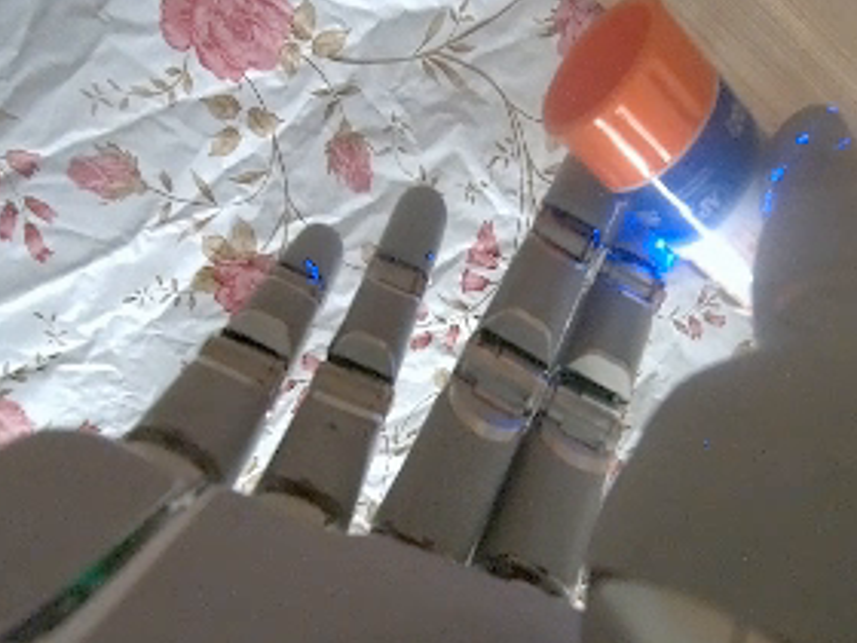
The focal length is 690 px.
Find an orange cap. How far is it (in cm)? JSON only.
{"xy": [635, 90], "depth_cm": 11.0}
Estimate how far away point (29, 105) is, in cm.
43.1
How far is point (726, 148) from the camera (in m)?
0.117
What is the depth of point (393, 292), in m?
0.140
